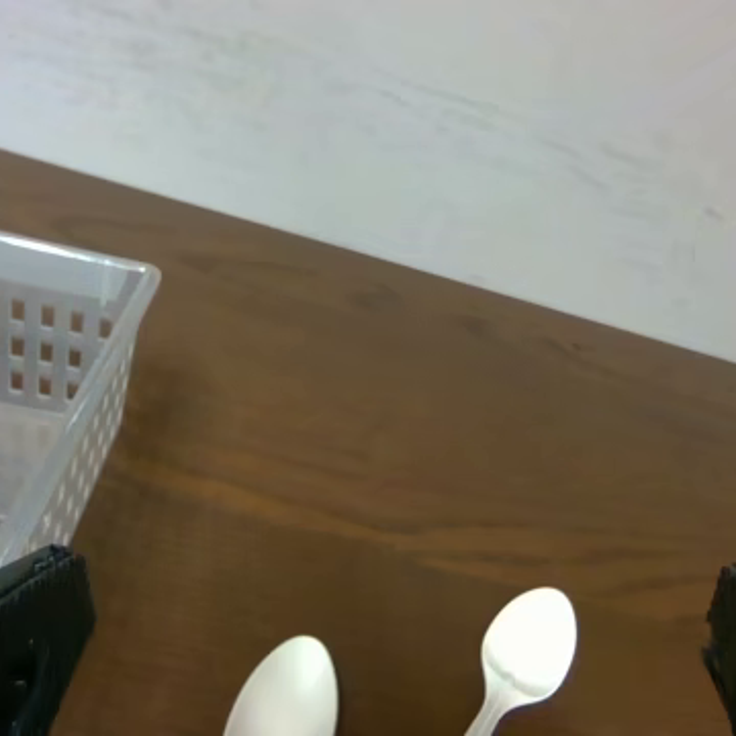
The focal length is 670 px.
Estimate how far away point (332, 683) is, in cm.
25.4
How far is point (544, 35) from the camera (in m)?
0.513
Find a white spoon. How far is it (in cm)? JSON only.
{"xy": [530, 642], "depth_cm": 29.5}
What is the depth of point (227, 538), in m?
0.310
